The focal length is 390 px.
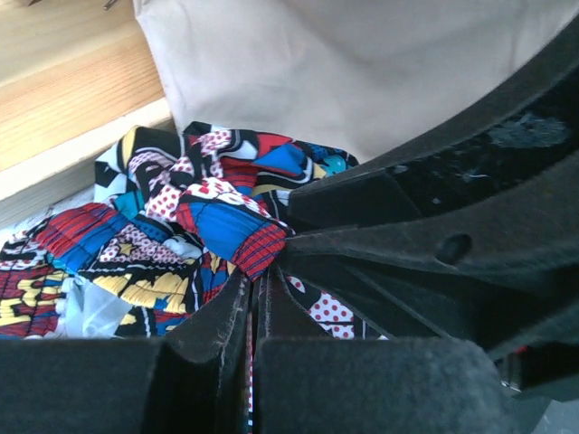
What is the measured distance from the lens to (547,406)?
38.4cm

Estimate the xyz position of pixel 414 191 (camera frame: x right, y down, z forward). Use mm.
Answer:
(40, -8, 126)

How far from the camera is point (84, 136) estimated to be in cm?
24.8

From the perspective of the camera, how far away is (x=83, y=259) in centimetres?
18.3

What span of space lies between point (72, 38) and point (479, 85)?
309mm

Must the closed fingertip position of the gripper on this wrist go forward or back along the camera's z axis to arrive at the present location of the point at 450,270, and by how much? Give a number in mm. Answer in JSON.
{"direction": "back", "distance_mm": 57}

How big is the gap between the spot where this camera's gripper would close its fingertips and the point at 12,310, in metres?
0.17

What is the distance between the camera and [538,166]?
0.342ft

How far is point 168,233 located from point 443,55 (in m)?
0.22

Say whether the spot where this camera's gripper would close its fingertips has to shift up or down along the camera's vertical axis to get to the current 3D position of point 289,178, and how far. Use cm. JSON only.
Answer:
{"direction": "up", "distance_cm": 3.9}

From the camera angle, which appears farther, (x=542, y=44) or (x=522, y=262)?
(x=542, y=44)

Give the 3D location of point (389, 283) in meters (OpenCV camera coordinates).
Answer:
(0.032, 0.022, 0.127)

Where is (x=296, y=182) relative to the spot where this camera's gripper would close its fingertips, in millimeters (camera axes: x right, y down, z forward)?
(15, -38, 44)

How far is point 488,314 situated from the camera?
11.2 centimetres

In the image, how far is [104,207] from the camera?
200 millimetres

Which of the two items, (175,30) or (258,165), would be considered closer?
(258,165)

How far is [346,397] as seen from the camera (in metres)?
0.03

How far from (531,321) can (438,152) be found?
0.163 ft

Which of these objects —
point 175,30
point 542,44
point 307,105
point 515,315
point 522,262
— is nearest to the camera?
point 522,262

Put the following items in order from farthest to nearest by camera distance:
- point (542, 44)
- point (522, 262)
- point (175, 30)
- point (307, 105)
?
point (307, 105)
point (175, 30)
point (542, 44)
point (522, 262)

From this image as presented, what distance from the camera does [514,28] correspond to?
0.23 m

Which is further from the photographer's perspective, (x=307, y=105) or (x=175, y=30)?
(x=307, y=105)

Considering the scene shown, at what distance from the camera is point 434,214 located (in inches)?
5.06

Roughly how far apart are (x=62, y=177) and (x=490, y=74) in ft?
0.95

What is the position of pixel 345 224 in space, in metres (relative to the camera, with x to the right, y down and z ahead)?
(0.021, 0.003, 0.151)

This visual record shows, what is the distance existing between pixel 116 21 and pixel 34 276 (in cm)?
21.9
